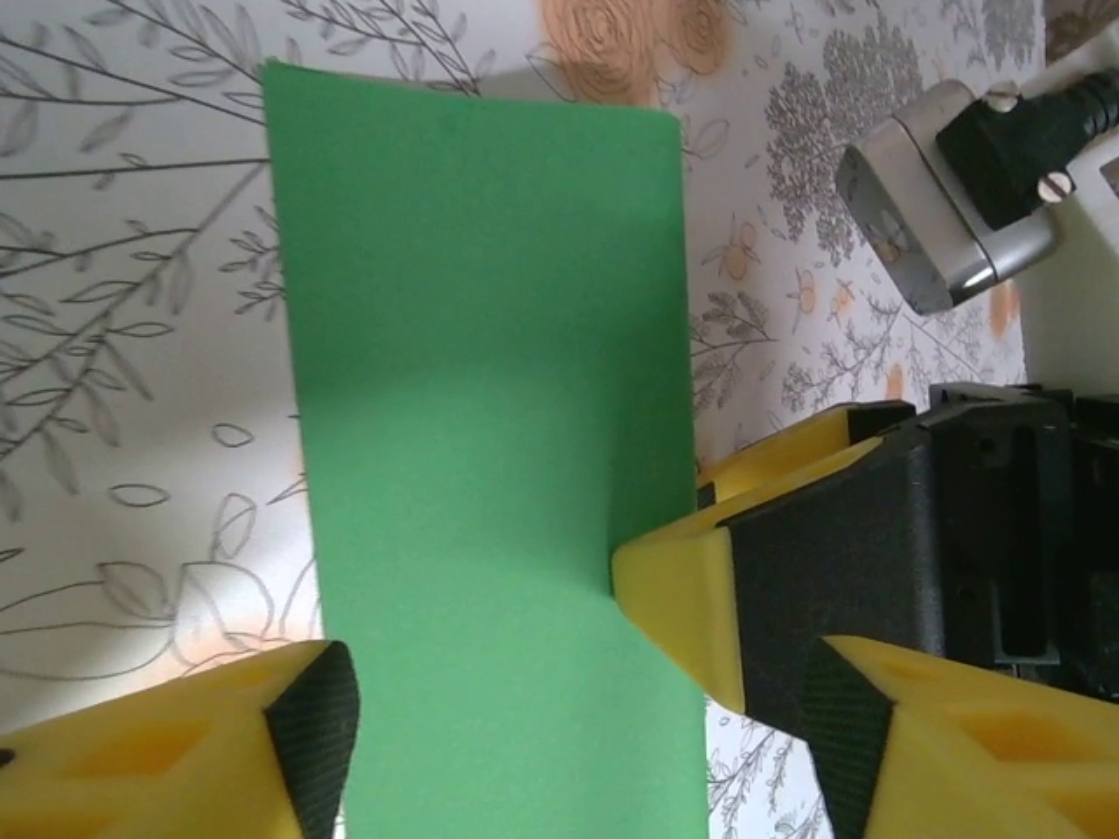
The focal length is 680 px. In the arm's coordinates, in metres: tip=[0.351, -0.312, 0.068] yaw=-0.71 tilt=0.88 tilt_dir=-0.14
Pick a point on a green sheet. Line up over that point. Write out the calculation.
Green sheet: pixel (483, 252)
Where the gripper would land: (391, 601)
Gap right in the image: about 0.018 m
Gap up in the image: about 0.067 m
Image right, in the arm's axes = (cos(yaw), sin(yaw)) = (cos(-0.71), sin(-0.71)) = (0.758, -0.652)
Image up, in the arm's axes = (-sin(yaw), cos(yaw)) = (0.652, 0.758)
Move = gap right * image right + gap up * image up = 0.018 * (0.758, -0.652) + 0.067 * (0.652, 0.758) = (0.057, 0.039) m
Goal = tip + move = (0.351, -0.312) + (0.057, 0.039) = (0.408, -0.273) m
Distance to move = sqrt(0.057^2 + 0.039^2) = 0.069 m
Lined up before the move (within 0.02 m)? 0.069 >= 0.02, so no
